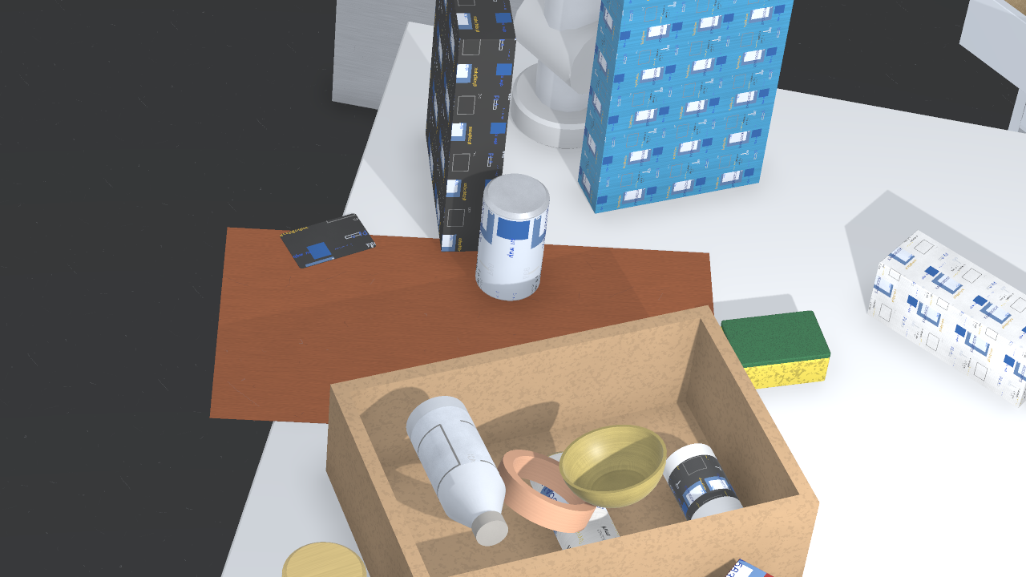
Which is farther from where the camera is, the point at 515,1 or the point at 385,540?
the point at 515,1

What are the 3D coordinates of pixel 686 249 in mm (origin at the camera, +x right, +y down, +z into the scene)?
(180, -40, 3003)

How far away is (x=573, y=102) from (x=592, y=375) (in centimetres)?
42.2

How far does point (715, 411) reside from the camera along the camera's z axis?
109.17 inches

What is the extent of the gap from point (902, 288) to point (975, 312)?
3.17 inches

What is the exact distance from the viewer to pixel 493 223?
2.858 m

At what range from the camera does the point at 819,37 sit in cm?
462.2

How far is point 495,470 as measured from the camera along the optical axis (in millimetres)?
2584

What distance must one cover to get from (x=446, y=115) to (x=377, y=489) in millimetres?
475

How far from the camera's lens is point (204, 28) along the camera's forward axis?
4.516 meters

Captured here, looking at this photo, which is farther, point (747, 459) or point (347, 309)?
point (347, 309)

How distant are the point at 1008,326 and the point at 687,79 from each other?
408mm

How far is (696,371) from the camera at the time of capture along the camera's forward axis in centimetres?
279.9

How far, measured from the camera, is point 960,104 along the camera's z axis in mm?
4532

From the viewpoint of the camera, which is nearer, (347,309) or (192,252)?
(347,309)

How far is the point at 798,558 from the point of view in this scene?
2659 mm

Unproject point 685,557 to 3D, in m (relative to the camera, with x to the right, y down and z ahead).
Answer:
(0.155, 0.241, 2.594)
